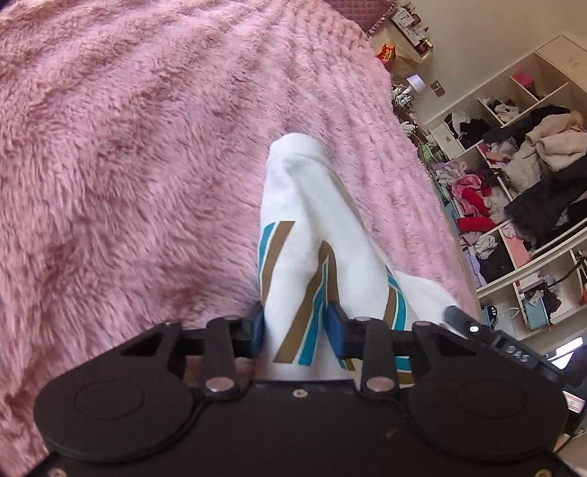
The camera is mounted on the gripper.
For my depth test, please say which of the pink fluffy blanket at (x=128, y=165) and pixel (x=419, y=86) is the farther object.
pixel (x=419, y=86)
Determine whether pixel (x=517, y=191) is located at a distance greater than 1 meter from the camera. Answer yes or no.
yes
